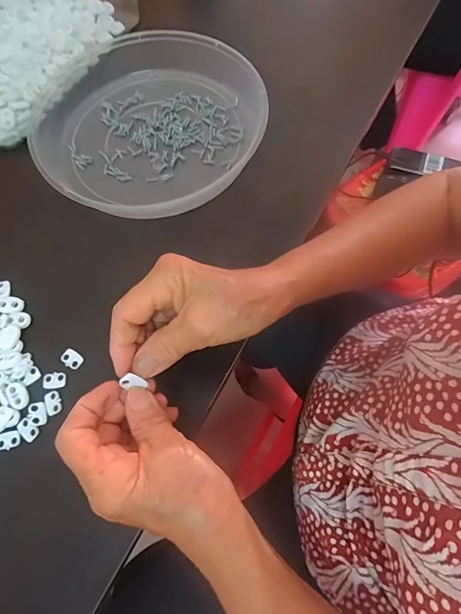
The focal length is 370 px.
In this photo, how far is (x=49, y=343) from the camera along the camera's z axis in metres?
0.32

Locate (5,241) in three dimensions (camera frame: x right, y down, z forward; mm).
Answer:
(-219, -64, 359)

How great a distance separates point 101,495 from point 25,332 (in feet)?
0.62

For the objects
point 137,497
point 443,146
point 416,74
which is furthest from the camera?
point 443,146

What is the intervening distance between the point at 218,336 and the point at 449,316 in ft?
0.50

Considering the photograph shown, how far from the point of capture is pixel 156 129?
0.41m

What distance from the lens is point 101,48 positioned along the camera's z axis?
0.45 metres

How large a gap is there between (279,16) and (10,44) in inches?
14.26

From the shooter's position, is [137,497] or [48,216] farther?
[48,216]

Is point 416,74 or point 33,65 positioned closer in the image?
point 33,65

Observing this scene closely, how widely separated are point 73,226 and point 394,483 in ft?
1.08

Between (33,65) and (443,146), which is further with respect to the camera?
(443,146)

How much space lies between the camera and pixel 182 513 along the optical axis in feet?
0.65

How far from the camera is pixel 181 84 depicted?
428mm

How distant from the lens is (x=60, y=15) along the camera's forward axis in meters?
0.46

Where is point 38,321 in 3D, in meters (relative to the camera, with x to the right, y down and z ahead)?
(-0.171, 0.013, 0.329)

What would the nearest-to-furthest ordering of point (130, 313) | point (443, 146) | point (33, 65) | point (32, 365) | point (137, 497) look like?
point (137, 497) < point (130, 313) < point (32, 365) < point (33, 65) < point (443, 146)

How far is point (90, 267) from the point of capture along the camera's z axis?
1.110ft

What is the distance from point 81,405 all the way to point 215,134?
31.0 centimetres

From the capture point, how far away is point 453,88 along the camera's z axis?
88.6cm

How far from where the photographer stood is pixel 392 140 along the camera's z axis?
42.08 inches

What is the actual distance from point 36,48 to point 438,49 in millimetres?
876

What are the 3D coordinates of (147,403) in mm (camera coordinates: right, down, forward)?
(-54, 63, 241)
